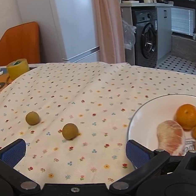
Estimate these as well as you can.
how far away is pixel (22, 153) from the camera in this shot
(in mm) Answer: 107 millimeters
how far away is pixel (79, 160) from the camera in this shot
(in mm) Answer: 215 millimeters
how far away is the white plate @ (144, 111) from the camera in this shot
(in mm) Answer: 243 millimeters
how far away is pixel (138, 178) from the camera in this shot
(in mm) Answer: 62 millimeters
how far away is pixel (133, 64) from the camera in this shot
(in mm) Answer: 1639 millimeters
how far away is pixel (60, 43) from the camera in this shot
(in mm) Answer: 947 millimeters
